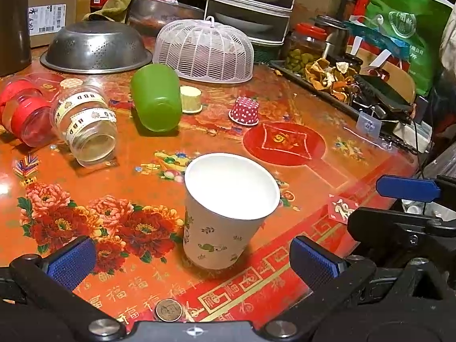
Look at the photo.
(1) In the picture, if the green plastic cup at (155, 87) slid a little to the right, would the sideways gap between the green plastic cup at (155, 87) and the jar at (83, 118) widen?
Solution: yes
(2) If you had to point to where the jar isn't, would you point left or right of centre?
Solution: right
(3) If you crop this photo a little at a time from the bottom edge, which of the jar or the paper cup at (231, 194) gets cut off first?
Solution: the paper cup
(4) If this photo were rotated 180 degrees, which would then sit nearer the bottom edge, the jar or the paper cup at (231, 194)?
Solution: the jar
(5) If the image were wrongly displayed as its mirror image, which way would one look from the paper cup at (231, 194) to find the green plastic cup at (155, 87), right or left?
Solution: right
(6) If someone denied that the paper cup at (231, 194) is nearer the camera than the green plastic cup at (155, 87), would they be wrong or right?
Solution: wrong
